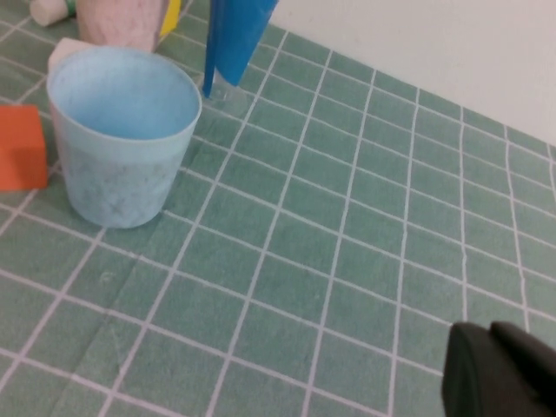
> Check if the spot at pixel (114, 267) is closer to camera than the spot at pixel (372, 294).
Yes
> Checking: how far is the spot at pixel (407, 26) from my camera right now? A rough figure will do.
0.51 metres
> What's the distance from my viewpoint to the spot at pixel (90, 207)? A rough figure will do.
0.31 metres
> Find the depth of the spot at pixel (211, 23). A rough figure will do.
0.39 metres
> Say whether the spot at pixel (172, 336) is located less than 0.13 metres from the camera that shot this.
No
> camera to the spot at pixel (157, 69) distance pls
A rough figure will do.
0.31 metres
